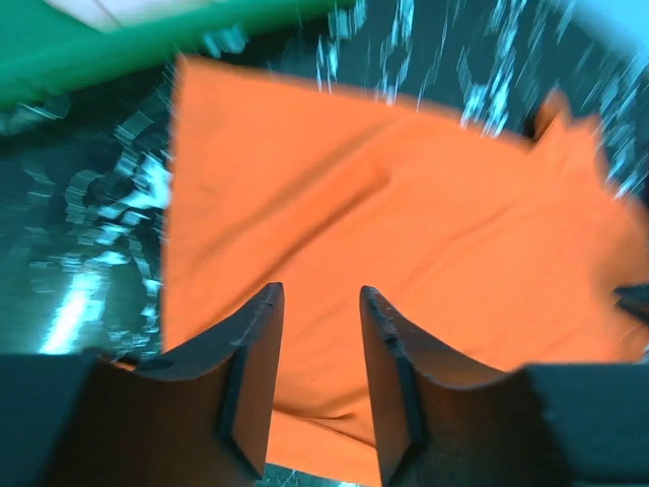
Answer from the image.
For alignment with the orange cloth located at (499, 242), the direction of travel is right.
